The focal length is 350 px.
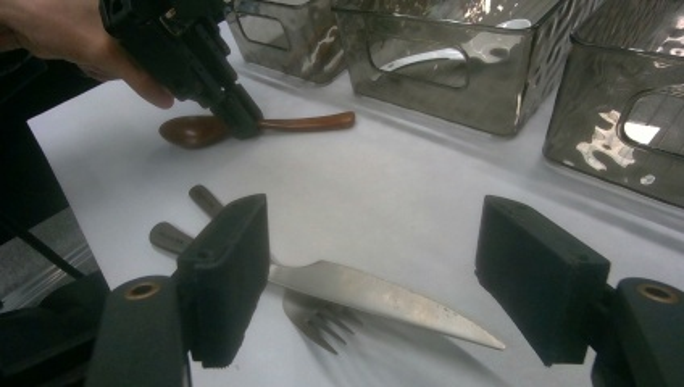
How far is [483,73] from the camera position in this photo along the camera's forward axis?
0.707 ft

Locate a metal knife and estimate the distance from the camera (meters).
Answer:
(379,300), 0.165 meters

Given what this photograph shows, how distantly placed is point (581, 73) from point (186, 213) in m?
0.26

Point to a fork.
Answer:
(323, 323)

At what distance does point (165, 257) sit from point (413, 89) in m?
0.21

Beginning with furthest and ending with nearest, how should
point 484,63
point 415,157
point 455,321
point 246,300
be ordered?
point 415,157 → point 484,63 → point 455,321 → point 246,300

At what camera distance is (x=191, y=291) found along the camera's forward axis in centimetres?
6.6

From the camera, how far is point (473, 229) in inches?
7.89

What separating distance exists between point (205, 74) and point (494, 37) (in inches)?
7.83

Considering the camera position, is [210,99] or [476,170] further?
[210,99]

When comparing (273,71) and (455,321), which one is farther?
(273,71)

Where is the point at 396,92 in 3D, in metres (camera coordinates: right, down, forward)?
(0.044, -0.081, 0.281)

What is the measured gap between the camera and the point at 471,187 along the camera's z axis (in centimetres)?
22.0

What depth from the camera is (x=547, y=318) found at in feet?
0.24

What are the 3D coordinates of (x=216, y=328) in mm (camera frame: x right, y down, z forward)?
(-24, 26, 68)

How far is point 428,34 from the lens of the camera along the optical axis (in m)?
0.22

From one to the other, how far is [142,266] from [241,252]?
19.8 centimetres

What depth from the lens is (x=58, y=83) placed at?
102.7 cm

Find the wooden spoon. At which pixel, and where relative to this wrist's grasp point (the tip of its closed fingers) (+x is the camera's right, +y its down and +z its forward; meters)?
[312, 123], offset (-0.033, -0.065, 0.180)

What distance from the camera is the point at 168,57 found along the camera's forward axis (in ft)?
0.78
